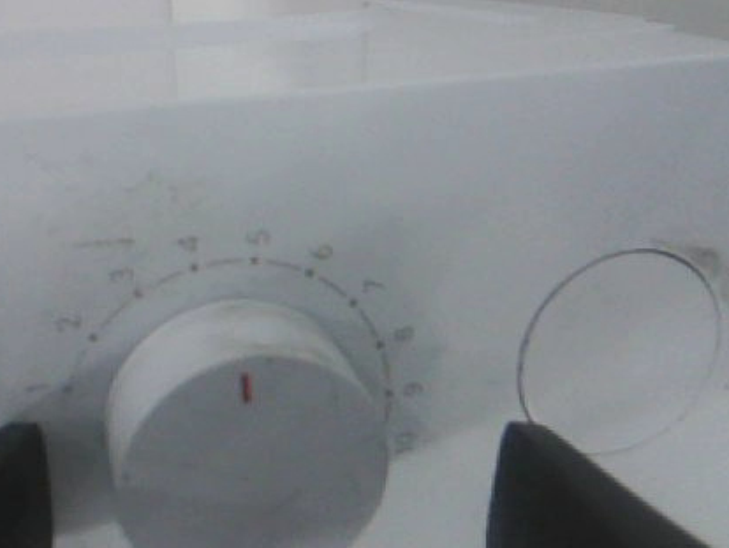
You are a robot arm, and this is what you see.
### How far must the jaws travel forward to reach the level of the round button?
1 inch

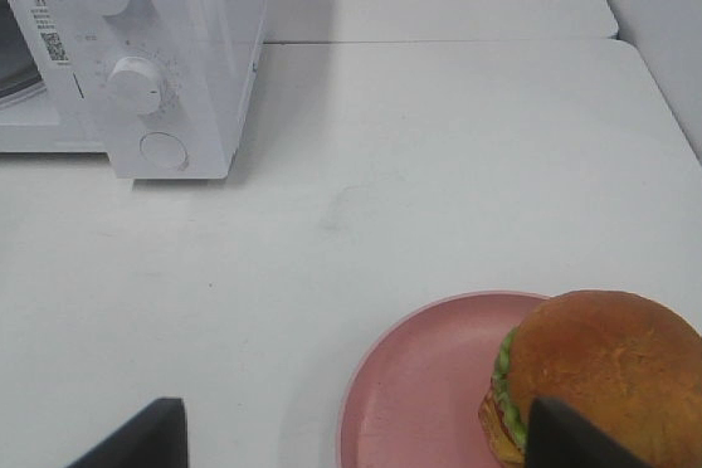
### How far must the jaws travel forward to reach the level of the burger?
6 inches

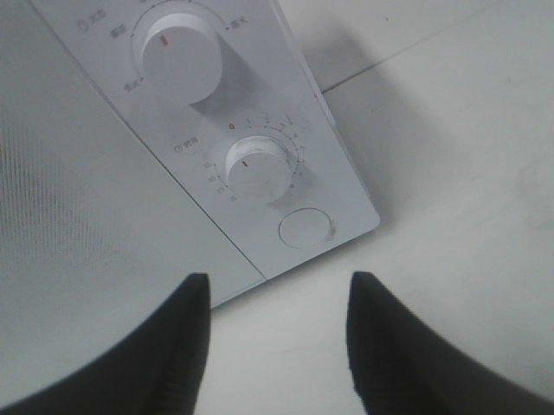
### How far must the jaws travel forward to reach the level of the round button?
6 inches

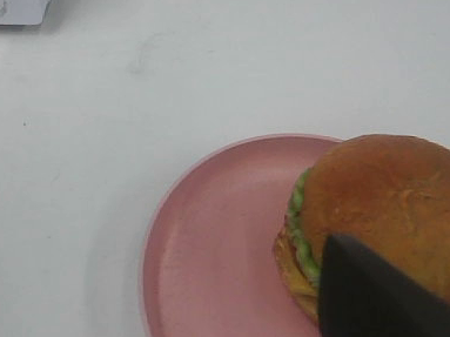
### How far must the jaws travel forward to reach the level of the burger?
6 inches

